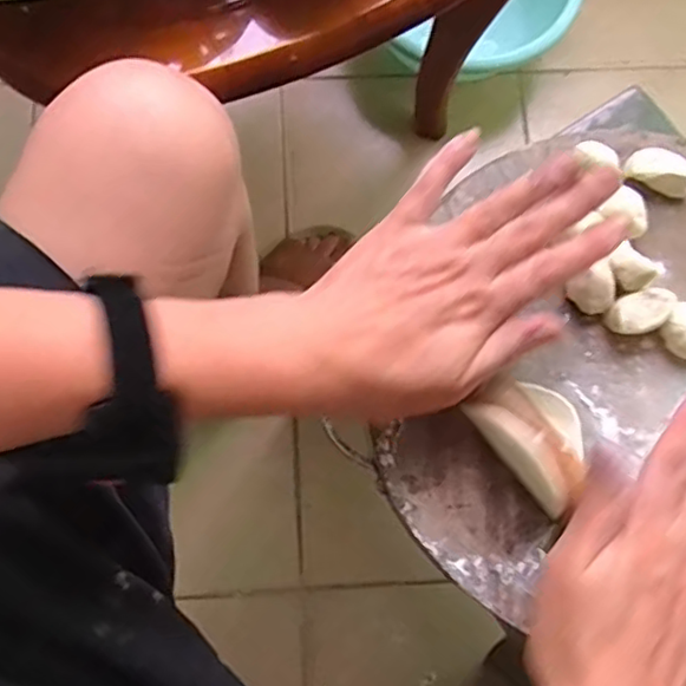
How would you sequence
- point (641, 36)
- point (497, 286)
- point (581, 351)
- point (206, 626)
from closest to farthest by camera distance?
point (497, 286) → point (581, 351) → point (206, 626) → point (641, 36)

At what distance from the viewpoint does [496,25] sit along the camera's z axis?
865 mm

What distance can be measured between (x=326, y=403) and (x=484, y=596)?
13.5 centimetres

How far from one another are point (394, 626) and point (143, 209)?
584 millimetres

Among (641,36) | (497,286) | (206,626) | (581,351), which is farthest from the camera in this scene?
(641,36)

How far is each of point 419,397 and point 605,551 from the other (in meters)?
0.103

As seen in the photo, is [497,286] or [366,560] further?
[366,560]

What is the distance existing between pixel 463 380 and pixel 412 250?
65mm

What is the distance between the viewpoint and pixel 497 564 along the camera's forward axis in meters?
0.364

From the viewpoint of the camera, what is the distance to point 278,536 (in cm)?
78.9

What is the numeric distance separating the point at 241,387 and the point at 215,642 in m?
0.552

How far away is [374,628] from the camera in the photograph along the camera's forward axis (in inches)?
30.44

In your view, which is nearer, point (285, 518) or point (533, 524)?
point (533, 524)

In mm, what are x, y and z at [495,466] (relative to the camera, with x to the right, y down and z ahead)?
(77, 62, 370)

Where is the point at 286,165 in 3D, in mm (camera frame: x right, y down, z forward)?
(-68, -211, 858)

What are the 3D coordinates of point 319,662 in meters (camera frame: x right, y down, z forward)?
(-0.024, 0.329, 0.758)

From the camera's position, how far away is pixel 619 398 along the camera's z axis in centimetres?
38.2

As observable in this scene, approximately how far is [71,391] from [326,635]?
1.948 feet

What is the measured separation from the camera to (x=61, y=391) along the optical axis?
251mm

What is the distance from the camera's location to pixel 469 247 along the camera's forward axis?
1.116 ft

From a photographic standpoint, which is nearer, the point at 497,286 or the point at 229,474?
the point at 497,286

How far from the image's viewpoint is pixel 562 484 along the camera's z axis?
0.344 metres

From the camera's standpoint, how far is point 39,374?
0.804ft
